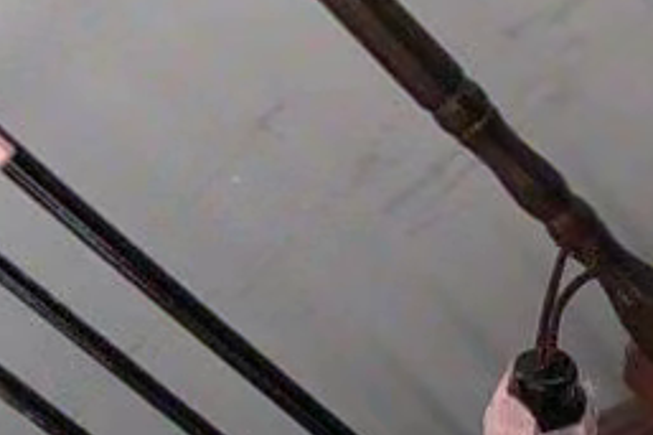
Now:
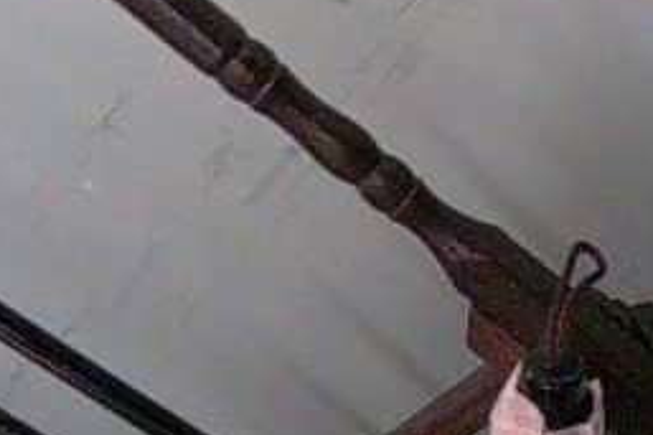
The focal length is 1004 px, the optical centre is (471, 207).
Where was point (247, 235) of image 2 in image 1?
[380, 242]
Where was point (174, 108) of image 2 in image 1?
[330, 116]
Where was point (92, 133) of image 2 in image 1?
[249, 132]
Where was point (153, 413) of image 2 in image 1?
[312, 409]
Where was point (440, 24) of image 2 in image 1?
[600, 64]
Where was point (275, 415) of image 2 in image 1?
[378, 415]
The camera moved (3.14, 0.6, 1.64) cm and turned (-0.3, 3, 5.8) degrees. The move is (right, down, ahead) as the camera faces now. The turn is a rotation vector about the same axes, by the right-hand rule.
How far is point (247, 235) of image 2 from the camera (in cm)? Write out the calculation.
Same point in image 1: (380, 242)
Lens distortion: small
Without the rotation = (380, 242) rotated by (0.3, -3, -5.8) degrees = (331, 249)
Shift in x = 331 - 247 = 84 px
Pixels from centre = 331 - 471 = -140 px
Depth = (focal length × move right - pixels from centre × move ahead) / shift = (1004 × 3.14 - (-140) × 1.64) / 84 = (3152.56 - (-229.6)) / 84 = 3382.16 / 84 = 40.3 cm
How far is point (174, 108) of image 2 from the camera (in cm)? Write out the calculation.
Same point in image 1: (330, 116)
Lens distortion: small
Without the rotation = (330, 116) rotated by (0.3, -3, -5.8) degrees = (267, 127)
Shift in x = 267 - 174 = 93 px
Pixels from centre = 267 - 471 = -204 px
Depth = (focal length × move right - pixels from centre × move ahead) / shift = (1004 × 3.14 - (-204) × 1.64) / 93 = (3152.56 - (-334.56)) / 93 = 3487.12 / 93 = 37.5 cm
